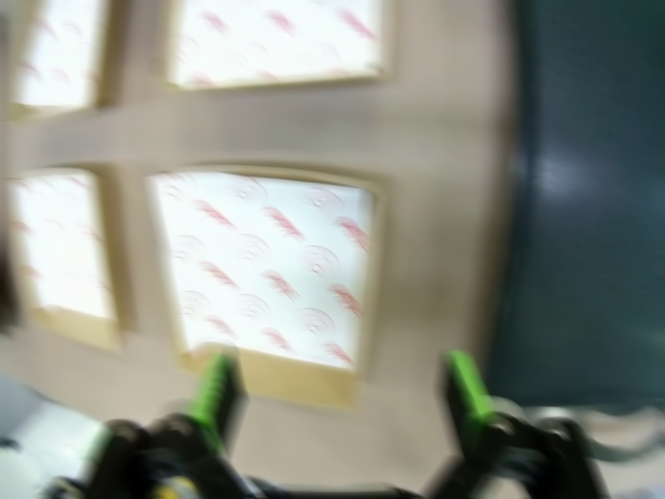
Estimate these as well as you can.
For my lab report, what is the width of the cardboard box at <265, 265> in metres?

0.131 meters

